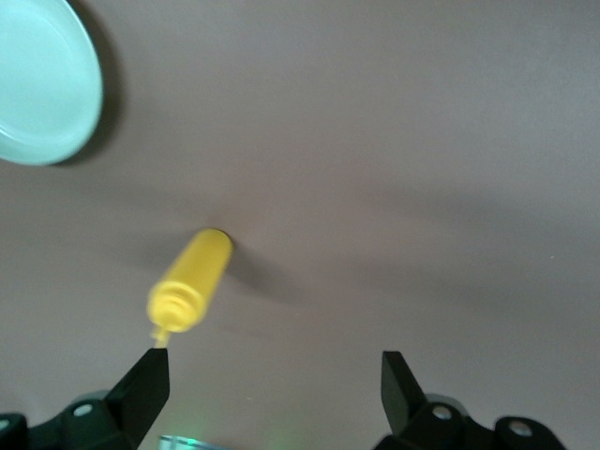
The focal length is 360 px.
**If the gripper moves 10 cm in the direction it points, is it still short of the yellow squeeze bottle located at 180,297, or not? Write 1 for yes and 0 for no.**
1

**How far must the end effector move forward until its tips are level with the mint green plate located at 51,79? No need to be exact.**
0.25 m.

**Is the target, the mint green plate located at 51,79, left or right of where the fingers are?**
Left.

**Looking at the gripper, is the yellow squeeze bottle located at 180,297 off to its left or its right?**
Left.

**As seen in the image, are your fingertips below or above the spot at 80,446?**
Above.

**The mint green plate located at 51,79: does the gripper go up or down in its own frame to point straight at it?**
Up.

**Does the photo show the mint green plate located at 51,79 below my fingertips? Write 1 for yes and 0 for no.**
0.

